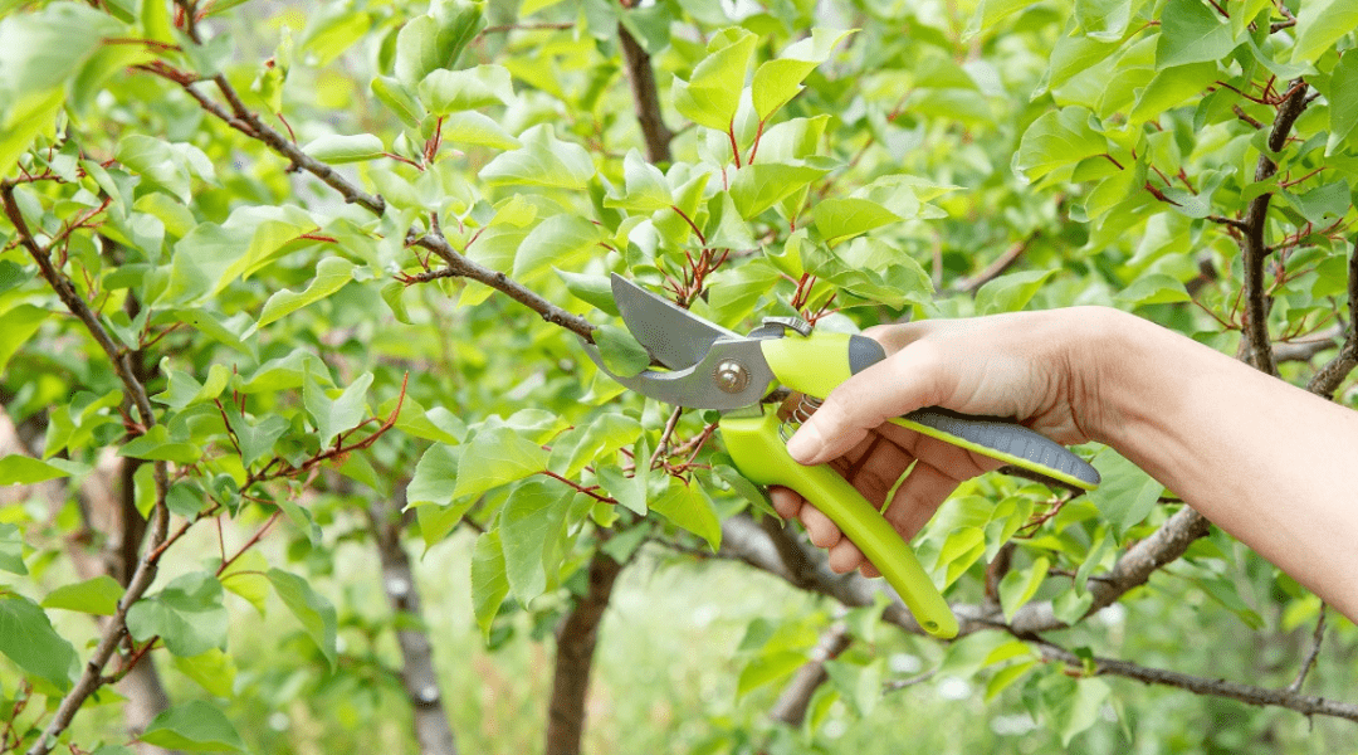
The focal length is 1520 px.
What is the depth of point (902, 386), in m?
0.580
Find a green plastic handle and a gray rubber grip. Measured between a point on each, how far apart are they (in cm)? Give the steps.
Green plastic handle: at (944, 425), depth ≈ 59.8 cm
Gray rubber grip: at (1009, 446), depth ≈ 57.6 cm
Difference across the image ≈ 2.2 cm
Depth difference = 59.8 - 57.6 = 2.2 cm
Straight-line distance = √(difference across the image² + depth difference²) = √(2.2² + 2.2²) = 3.1 cm
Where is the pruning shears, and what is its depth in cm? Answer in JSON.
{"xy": [812, 376], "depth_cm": 59.5}
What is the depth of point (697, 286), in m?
0.617
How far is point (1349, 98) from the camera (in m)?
0.543
